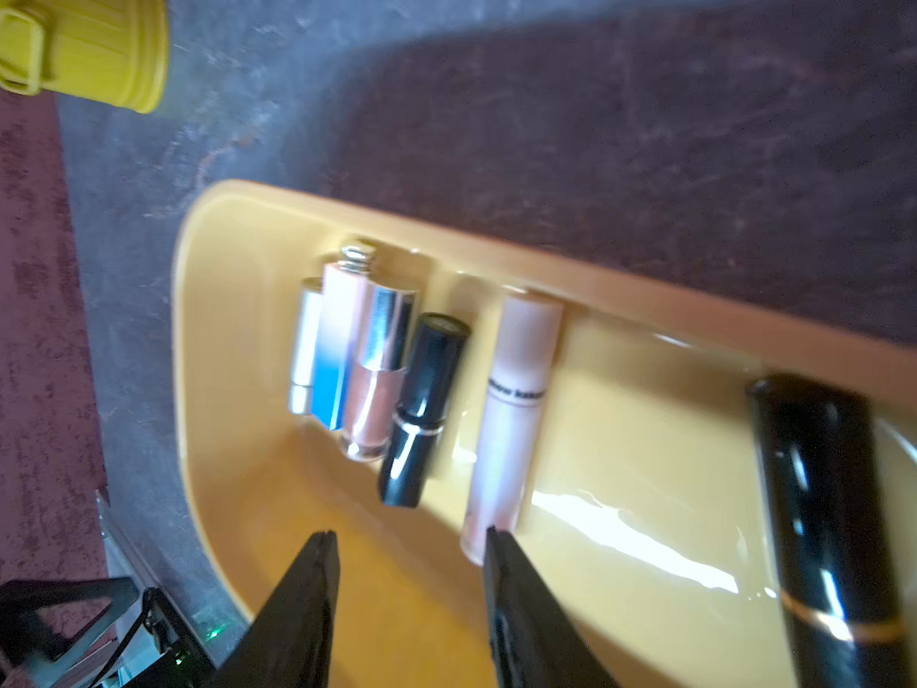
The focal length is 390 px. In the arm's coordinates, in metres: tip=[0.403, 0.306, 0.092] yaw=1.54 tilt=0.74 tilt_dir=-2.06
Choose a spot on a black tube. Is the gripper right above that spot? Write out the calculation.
Black tube: at (847, 636)
Spot straight below the gripper: (496, 478)
Error right in the image ≈ 0.082 m
Error up in the image ≈ -0.008 m
Image right, in the arm's axes = (cos(yaw), sin(yaw)) = (cos(1.54), sin(1.54)) = (0.031, 1.000)
Image up, in the arm's axes = (-sin(yaw), cos(yaw)) = (-1.000, 0.031)
Move = error right · image right + error up · image up = 0.082 · (0.031, 1.000) + (-0.008) · (-1.000, 0.031) = (0.011, 0.082) m
Goal = tip + move = (0.403, 0.306) + (0.011, 0.082) = (0.414, 0.388) m
Distance to move = √(0.011² + 0.082²) = 0.083 m
Lined up (within 0.02 m)? 0.083 ≥ 0.02, so no
